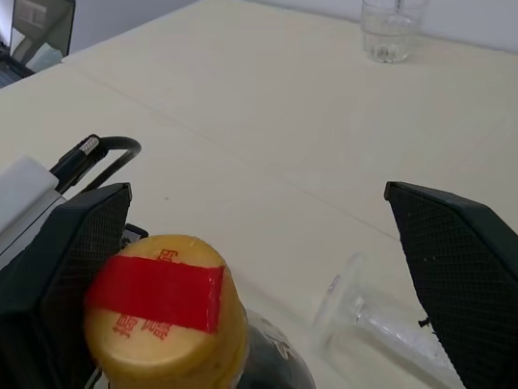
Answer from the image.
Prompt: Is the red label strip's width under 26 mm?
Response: yep

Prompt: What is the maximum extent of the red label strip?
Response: 24 mm

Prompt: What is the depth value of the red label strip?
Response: 70 mm

